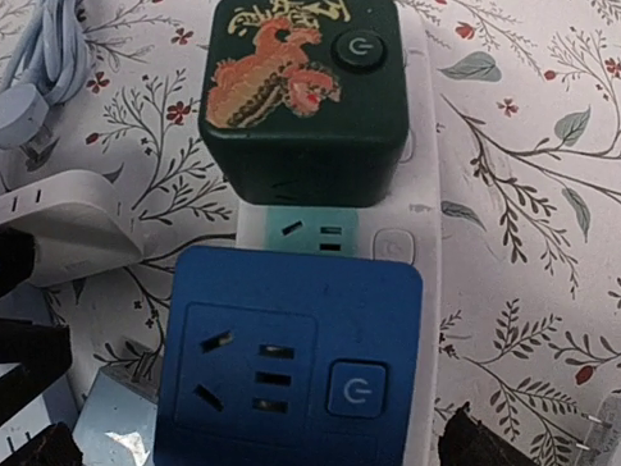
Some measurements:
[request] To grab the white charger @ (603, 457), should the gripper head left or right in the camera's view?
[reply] Right.
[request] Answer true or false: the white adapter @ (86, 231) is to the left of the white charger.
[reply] True.
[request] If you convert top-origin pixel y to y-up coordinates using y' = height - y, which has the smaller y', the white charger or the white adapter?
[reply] The white charger.
